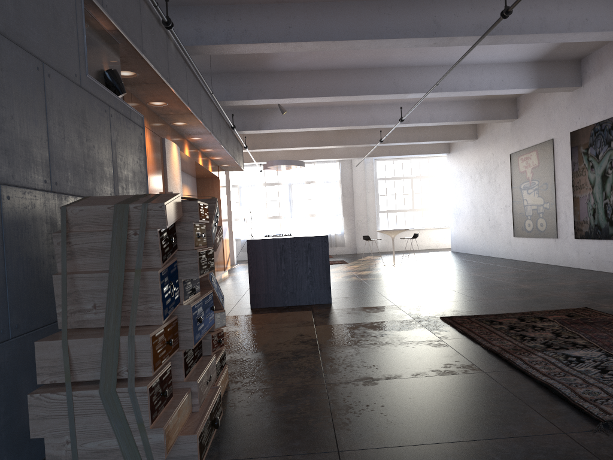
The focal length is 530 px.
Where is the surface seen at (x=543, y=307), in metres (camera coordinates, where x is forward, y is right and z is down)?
(6.16, 2.50, 0.77)

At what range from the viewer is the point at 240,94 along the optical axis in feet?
31.6

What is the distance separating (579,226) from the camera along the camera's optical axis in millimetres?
10357

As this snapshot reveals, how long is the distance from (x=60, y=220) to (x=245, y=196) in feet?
59.7

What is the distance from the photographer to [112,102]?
391 cm

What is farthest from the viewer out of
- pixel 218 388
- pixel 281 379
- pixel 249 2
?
pixel 249 2

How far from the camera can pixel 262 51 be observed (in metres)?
7.10

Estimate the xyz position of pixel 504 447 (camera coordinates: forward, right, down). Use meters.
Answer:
(2.45, 0.81, 0.95)

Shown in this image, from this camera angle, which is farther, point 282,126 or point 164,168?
point 282,126

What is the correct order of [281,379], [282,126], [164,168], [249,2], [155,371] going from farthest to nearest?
[282,126], [164,168], [249,2], [281,379], [155,371]

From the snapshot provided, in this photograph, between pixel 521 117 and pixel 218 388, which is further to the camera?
pixel 521 117

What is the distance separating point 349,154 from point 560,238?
8.90 meters

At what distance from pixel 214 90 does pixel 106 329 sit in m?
8.12

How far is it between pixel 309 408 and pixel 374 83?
25.5 feet

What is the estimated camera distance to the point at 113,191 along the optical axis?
3825 millimetres

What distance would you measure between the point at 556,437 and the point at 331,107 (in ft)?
36.0

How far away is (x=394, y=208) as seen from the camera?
2164 centimetres

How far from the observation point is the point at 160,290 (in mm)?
2387

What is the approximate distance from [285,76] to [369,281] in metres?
4.10

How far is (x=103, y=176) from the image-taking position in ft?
11.9

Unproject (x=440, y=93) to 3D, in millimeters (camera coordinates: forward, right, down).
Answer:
(9951, 2085, -2774)

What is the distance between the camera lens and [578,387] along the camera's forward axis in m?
3.15
